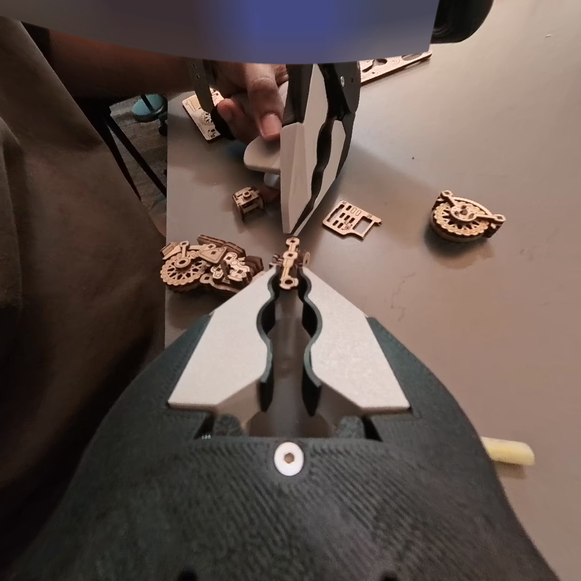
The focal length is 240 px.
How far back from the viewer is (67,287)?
170mm

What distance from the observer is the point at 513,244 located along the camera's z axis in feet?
0.563

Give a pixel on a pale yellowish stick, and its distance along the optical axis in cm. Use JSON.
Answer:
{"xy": [507, 452], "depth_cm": 11.8}

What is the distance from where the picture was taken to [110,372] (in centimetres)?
17.9

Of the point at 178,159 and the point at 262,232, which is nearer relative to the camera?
the point at 262,232

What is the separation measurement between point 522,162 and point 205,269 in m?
0.265

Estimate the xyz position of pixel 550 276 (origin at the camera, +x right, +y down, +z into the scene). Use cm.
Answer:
(17.0, -0.9, 15.9)

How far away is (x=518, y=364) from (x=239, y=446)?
0.169 meters

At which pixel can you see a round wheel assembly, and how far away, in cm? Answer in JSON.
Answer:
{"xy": [465, 217], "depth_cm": 16.2}

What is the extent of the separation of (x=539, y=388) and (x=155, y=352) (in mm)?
259

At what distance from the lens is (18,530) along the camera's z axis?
15.4cm

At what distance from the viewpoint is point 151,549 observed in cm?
3.9

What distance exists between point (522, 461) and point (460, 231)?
0.425 ft

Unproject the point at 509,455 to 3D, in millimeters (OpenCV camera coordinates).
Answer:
(106, 80, 118)

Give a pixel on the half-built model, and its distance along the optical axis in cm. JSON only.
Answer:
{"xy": [204, 267], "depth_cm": 17.0}

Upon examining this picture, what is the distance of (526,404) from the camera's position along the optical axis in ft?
0.436

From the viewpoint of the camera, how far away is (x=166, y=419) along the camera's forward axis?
0.060 metres

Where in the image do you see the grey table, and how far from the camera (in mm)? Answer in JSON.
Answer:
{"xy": [440, 314], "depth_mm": 158}

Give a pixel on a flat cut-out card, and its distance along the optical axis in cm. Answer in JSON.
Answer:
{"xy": [351, 219], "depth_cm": 19.5}

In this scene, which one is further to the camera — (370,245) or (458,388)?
(370,245)

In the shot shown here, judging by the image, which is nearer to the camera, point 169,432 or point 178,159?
point 169,432

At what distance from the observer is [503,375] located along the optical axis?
0.458 ft

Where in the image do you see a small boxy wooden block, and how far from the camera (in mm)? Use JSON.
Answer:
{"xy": [247, 201], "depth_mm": 197}
